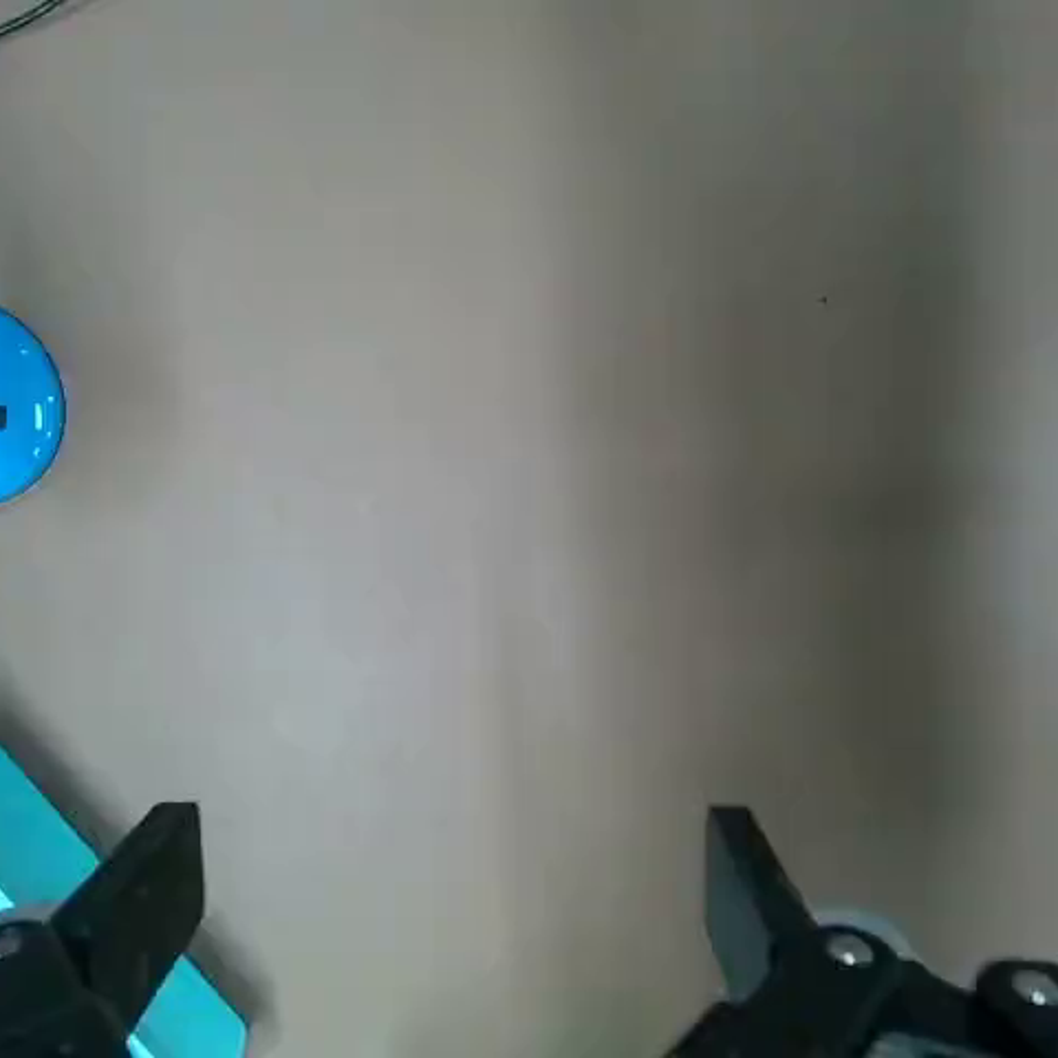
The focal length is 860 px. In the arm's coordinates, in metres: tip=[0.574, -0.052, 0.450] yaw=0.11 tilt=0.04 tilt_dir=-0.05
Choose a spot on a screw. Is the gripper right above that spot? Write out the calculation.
Screw: pixel (1037, 986)
Going straight down, the gripper lands at: (475, 527)
Error right in the picture: about 0.062 m
Error up in the picture: about 0.012 m, after correcting for the viewing angle (in raw pixels, the point is below the landing spot)
Picture right, in the arm's axes = (cos(yaw), sin(yaw)) = (cos(0.11), sin(0.11)) = (0.994, 0.110)
Picture up, in the arm's axes = (-sin(yaw), cos(yaw)) = (-0.110, 0.994)
Move = error right * picture right + error up * picture up = 0.062 * (0.994, 0.110) + 0.012 * (-0.110, 0.994) = (0.060, 0.019) m
Goal = tip + move = (0.574, -0.052) + (0.060, 0.019) = (0.634, -0.033) m
Distance to move = sqrt(0.060^2 + 0.019^2) = 0.063 m
Lined up (within 0.02 m)? 0.063 >= 0.02, so no
